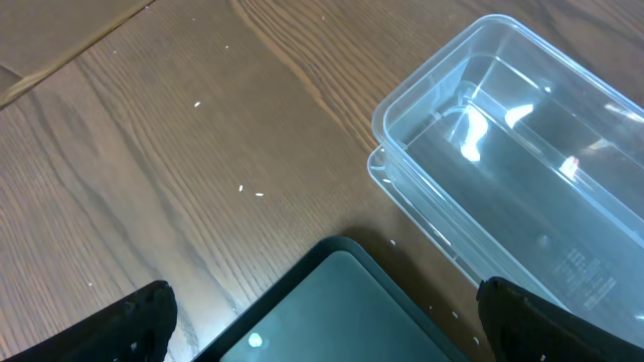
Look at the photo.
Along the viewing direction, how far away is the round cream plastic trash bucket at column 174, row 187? I can't spot any round cream plastic trash bucket.
